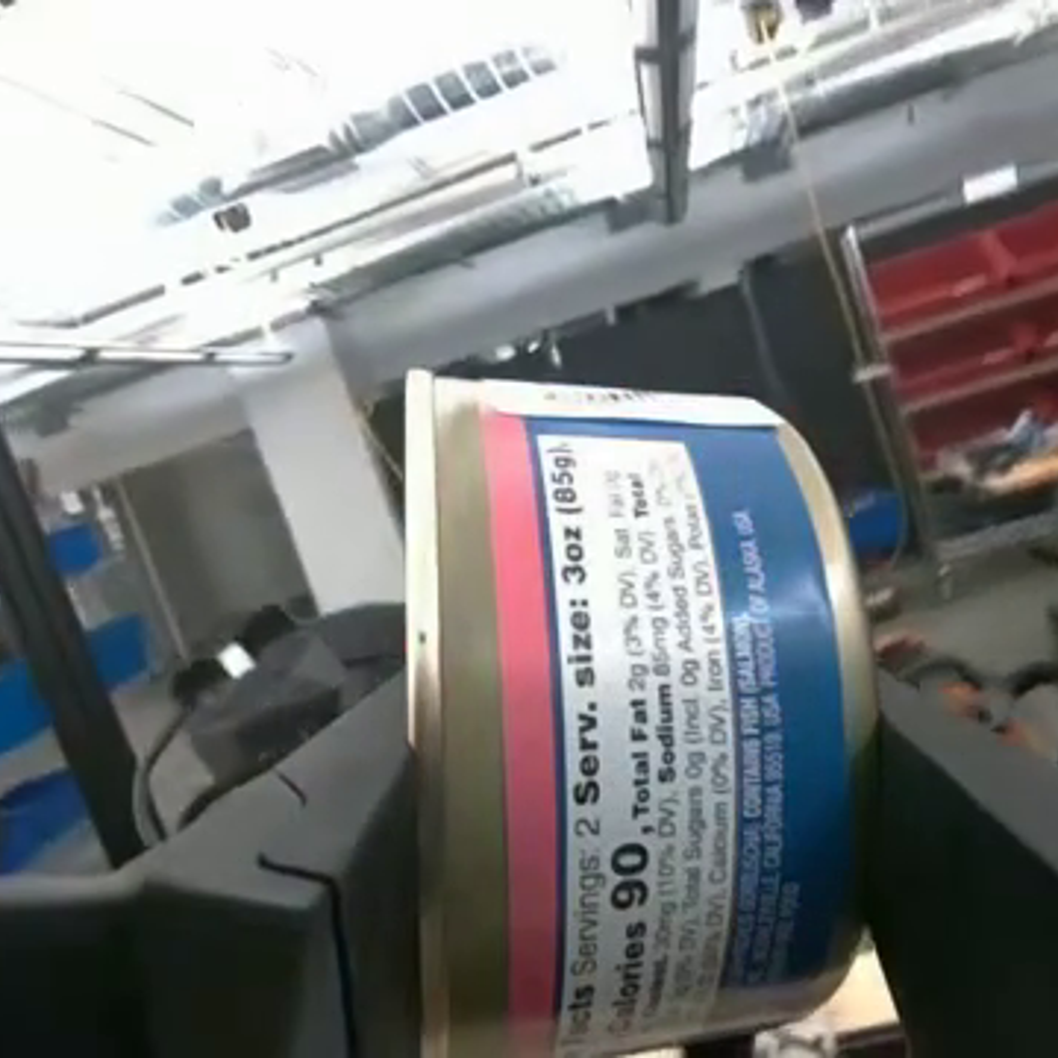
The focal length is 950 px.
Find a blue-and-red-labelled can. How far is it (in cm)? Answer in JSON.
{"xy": [642, 671], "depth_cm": 8.4}
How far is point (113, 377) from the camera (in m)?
5.009
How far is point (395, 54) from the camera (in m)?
3.849
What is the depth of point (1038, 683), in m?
2.438
